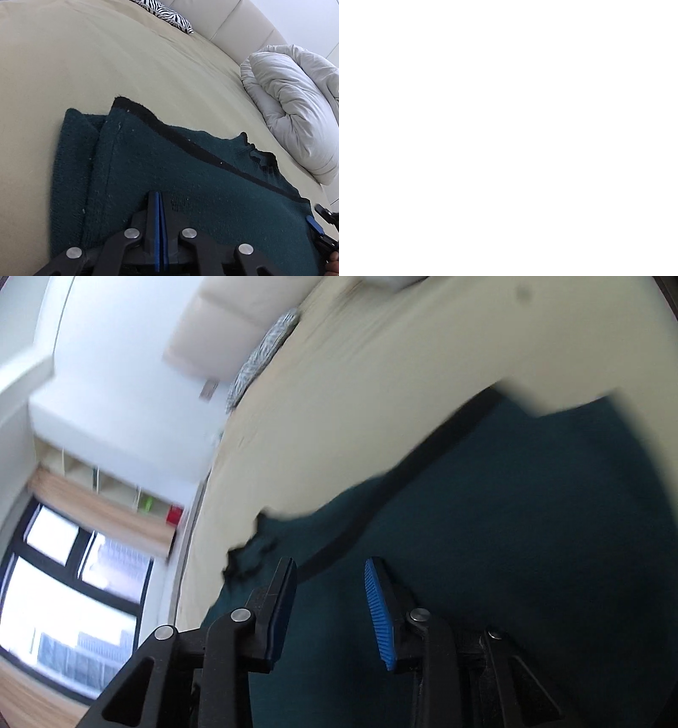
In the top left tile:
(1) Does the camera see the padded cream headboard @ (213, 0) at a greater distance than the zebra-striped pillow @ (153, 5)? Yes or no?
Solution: yes
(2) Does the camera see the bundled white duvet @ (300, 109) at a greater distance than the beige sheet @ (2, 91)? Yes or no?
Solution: yes
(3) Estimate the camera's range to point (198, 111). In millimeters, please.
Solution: 238 mm
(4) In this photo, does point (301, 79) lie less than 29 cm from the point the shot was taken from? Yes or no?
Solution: no
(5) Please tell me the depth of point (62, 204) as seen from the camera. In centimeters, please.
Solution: 7 cm
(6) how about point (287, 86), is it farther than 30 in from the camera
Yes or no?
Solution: no
